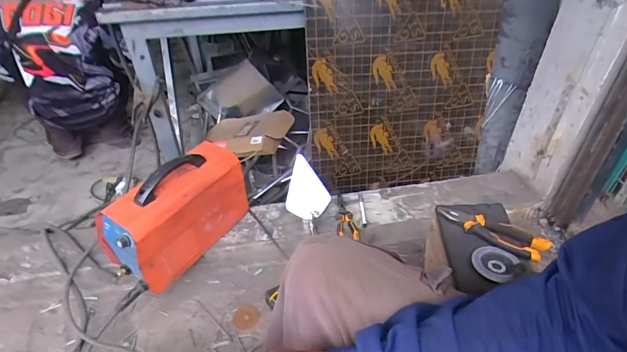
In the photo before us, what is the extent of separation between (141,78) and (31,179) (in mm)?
1189

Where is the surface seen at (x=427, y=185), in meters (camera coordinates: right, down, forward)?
(0.352, 0.028, 1.150)

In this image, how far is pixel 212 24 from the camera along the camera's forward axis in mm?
927

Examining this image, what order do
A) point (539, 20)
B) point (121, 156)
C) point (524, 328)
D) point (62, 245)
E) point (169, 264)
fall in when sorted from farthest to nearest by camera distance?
point (121, 156)
point (539, 20)
point (62, 245)
point (169, 264)
point (524, 328)

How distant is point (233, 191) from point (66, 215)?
106.9cm

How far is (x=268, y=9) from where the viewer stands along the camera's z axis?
922 mm

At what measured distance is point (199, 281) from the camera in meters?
1.010

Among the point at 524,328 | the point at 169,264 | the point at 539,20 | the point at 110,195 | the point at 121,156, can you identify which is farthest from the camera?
the point at 121,156

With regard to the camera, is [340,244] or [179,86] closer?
[340,244]

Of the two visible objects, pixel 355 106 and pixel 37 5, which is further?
pixel 37 5

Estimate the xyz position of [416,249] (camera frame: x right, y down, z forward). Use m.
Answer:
(0.294, 0.211, 1.068)

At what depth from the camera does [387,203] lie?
109.3 cm

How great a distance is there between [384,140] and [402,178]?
0.509ft

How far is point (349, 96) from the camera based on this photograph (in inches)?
41.90

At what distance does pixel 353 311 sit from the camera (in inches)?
16.51

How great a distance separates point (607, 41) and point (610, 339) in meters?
0.787

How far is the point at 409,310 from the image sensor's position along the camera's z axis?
38.2 centimetres

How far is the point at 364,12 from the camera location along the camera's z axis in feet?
3.193

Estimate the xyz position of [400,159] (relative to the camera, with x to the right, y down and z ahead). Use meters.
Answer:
(0.279, -0.053, 1.190)

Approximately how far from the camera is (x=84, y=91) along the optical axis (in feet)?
5.078

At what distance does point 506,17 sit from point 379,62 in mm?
380

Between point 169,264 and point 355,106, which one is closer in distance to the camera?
point 169,264

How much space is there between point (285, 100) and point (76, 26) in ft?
2.823
